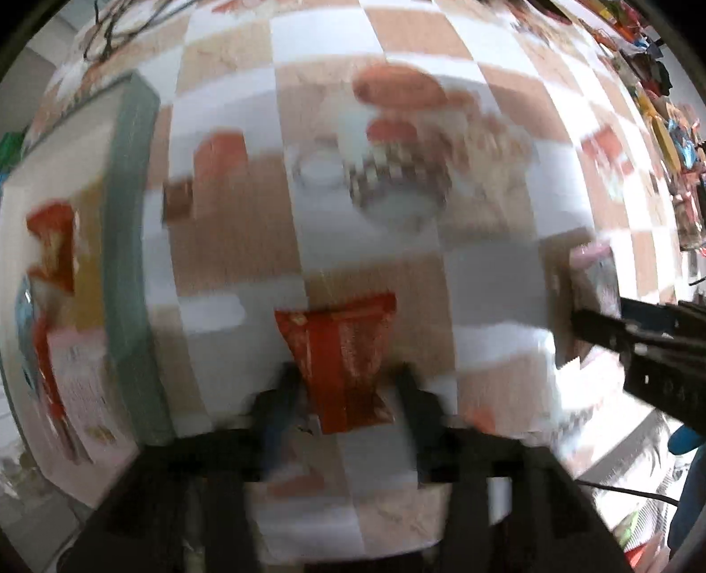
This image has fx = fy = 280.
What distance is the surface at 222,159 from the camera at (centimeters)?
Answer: 10.0 cm
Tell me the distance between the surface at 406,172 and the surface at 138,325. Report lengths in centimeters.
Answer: 13.7 cm
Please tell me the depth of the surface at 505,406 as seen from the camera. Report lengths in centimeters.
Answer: 11.2 cm
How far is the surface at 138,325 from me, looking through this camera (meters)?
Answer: 0.098 m
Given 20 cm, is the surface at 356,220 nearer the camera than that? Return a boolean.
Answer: true
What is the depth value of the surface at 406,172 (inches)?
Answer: 4.1 in
